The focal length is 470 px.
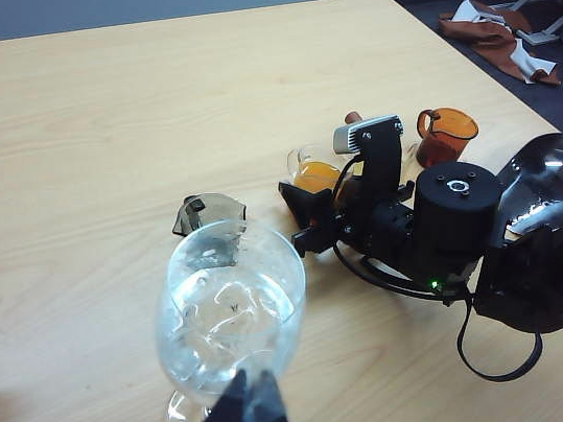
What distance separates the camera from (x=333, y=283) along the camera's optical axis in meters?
0.465

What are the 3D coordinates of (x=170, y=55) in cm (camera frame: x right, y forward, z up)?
(-15.6, 67.0, 21.9)

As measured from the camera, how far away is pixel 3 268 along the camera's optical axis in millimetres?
426

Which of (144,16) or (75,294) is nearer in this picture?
(75,294)

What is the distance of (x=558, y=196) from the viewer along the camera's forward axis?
571 mm

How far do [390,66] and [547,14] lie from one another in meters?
2.924

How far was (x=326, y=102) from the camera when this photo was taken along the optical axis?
65.5 cm

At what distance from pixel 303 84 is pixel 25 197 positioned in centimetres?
38.5

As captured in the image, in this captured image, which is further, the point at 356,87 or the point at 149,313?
the point at 356,87

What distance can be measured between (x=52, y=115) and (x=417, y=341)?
46.8cm

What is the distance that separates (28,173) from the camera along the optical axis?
1.637ft

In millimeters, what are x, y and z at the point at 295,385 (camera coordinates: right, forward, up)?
(11, 394, -144)

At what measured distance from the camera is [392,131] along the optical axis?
0.419m

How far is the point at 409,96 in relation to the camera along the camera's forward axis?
0.698 metres

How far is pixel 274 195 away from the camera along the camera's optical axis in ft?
1.735

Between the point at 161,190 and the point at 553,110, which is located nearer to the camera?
the point at 161,190

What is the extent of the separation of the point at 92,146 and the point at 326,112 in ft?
0.977

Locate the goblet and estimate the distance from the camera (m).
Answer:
(227,313), 0.235 m
